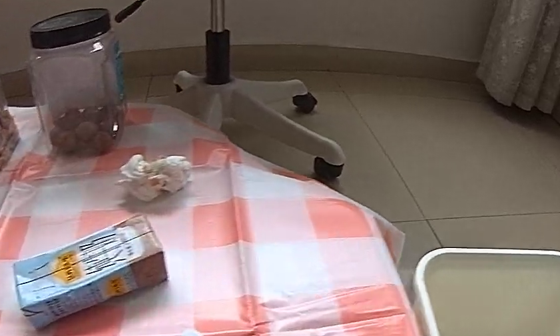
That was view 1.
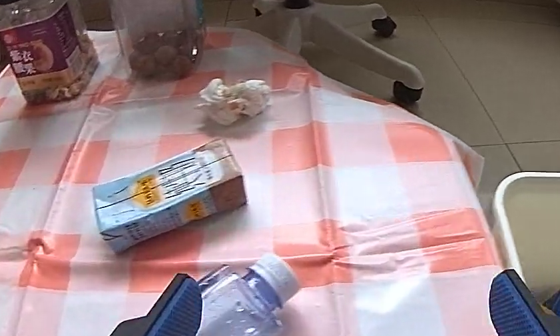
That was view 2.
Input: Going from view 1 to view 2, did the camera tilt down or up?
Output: down
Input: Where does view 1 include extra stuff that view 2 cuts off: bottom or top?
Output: top
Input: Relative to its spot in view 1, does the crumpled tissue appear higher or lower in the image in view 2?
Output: higher
